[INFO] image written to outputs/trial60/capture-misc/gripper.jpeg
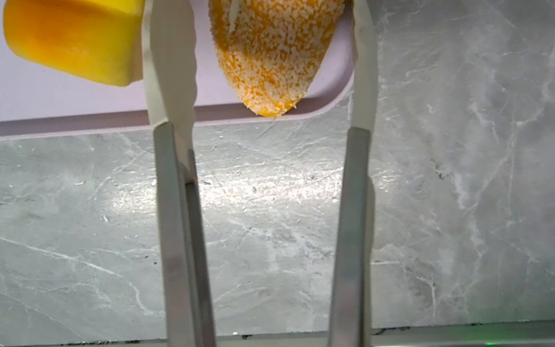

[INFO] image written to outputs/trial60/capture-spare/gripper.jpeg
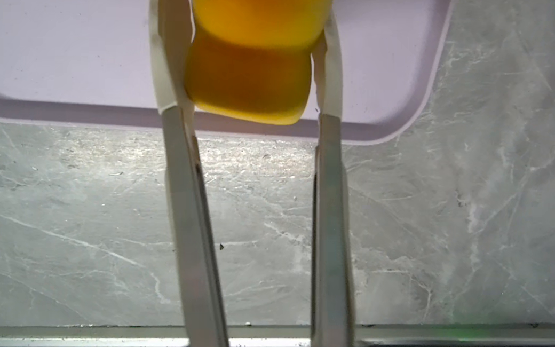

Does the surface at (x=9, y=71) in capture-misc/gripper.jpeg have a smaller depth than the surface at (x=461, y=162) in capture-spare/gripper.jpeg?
yep
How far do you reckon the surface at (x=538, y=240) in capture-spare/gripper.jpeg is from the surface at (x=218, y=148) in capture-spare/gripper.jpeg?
0.247 meters
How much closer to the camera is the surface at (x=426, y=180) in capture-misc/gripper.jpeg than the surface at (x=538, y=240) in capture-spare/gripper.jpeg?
0.050 meters
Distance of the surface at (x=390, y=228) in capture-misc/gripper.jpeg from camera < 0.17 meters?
nope
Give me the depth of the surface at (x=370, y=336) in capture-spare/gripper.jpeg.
0.310 meters
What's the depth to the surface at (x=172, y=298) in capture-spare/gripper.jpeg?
0.276 meters
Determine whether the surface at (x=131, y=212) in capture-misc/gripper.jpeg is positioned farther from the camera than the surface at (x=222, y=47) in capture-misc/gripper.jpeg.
yep
